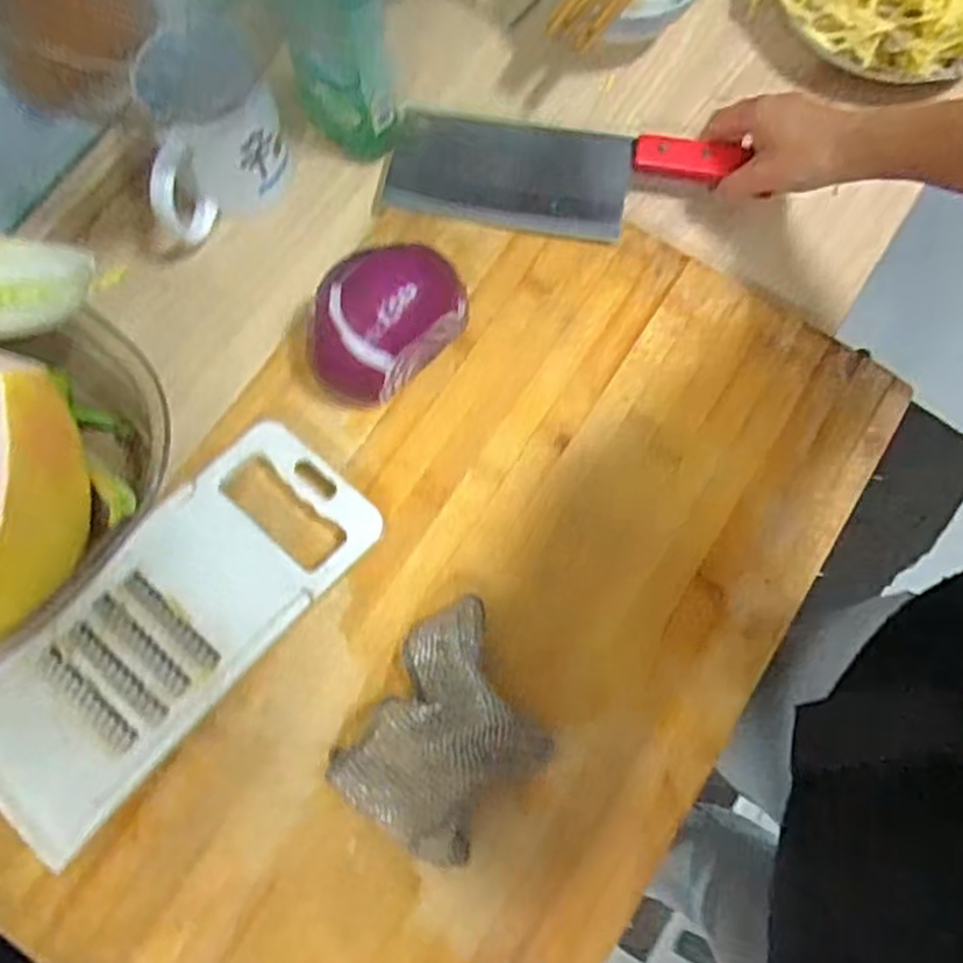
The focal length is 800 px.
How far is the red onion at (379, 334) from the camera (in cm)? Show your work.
Endpoints: (382, 244), (382, 403)
Physical size: about 9.9 cm
Size in the image = 403 - 244 = 159 px
Depth = focal length * physical size / size in the image = 800 * 9.9 / 159 = 49.8 cm
